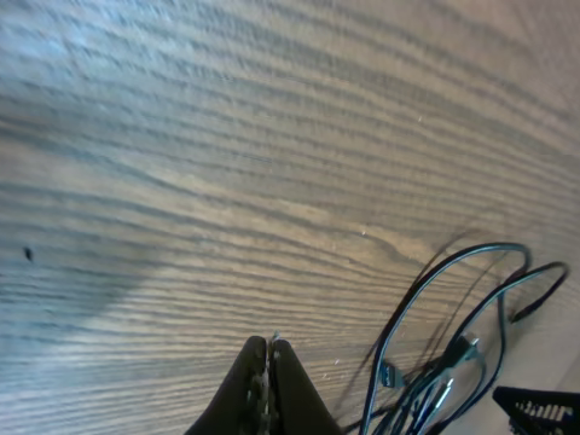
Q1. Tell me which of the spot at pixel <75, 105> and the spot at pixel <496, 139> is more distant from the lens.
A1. spot at pixel <496, 139>

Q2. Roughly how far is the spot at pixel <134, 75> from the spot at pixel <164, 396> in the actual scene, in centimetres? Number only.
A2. 12.5

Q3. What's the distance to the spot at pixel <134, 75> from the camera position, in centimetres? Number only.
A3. 10.2

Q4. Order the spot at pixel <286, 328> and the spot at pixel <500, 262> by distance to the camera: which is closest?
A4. spot at pixel <286, 328>

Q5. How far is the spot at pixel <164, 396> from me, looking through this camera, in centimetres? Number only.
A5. 15.8

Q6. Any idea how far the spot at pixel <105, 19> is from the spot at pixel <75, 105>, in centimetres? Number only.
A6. 2.2

